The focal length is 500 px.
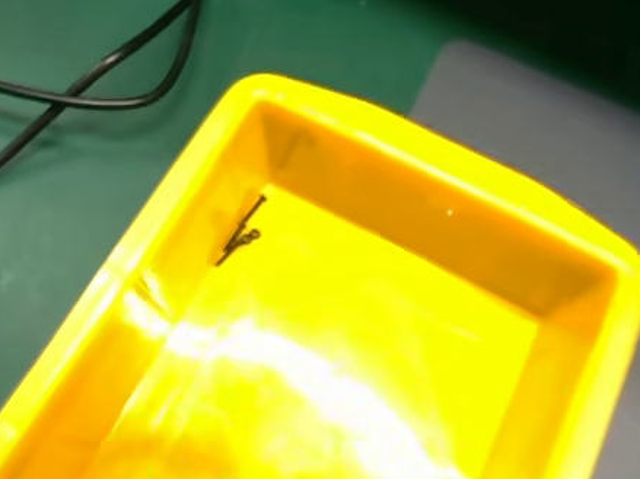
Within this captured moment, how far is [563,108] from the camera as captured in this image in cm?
21.2

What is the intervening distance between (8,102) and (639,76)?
0.847 ft

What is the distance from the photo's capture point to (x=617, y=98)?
0.704 feet

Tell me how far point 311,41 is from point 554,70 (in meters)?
0.10

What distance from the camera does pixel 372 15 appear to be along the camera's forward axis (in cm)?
22.8

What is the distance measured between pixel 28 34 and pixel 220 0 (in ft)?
0.26

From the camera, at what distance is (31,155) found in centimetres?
20.0

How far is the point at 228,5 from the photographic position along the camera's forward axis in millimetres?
228

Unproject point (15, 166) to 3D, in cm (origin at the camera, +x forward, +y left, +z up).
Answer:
(19.8, 11.5, 2.7)

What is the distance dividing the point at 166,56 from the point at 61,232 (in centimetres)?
8.4

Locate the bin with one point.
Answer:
[598, 366]

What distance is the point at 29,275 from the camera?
0.18 m

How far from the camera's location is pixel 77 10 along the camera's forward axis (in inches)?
8.87

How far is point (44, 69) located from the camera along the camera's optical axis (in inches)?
8.42

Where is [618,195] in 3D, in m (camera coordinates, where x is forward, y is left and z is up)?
(0.198, -0.117, 0.017)
